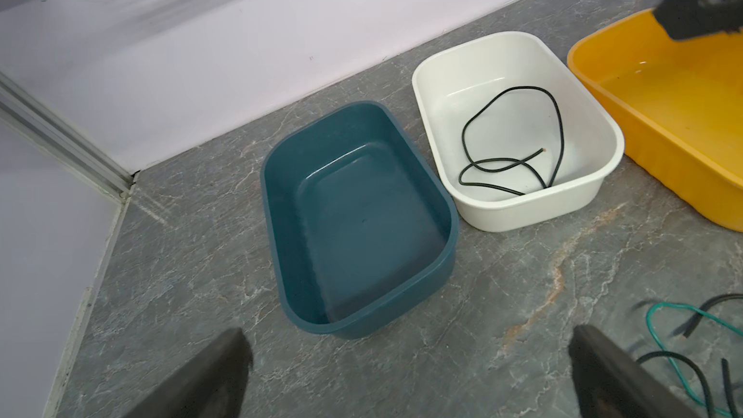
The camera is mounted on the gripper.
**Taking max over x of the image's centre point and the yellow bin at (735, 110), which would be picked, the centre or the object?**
The object

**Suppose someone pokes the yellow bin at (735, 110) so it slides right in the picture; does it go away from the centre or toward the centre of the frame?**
Away from the centre

